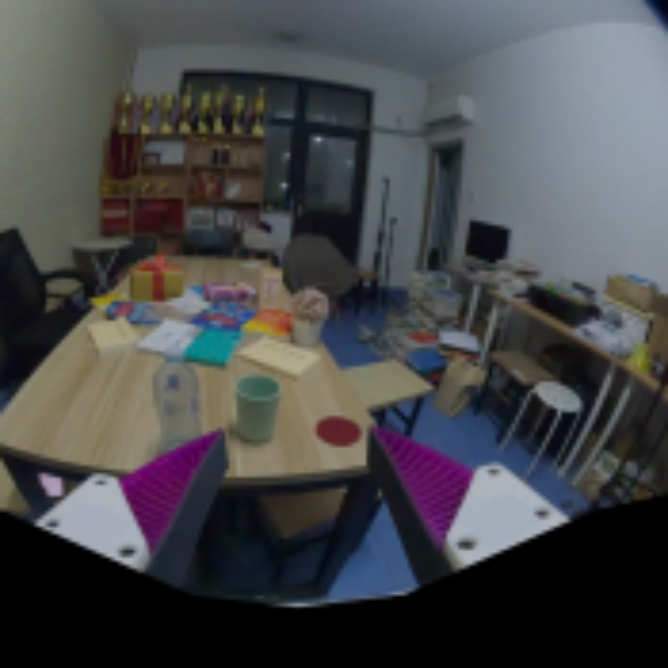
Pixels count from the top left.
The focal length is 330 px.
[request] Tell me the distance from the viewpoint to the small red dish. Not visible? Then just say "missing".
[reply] Approximately 0.65 meters
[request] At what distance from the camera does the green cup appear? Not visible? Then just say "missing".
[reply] Approximately 0.54 meters
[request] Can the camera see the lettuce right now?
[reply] Nope
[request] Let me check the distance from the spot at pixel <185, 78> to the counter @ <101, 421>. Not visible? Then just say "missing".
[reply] Approximately 3.57 meters
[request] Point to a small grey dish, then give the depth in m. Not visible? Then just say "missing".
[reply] missing
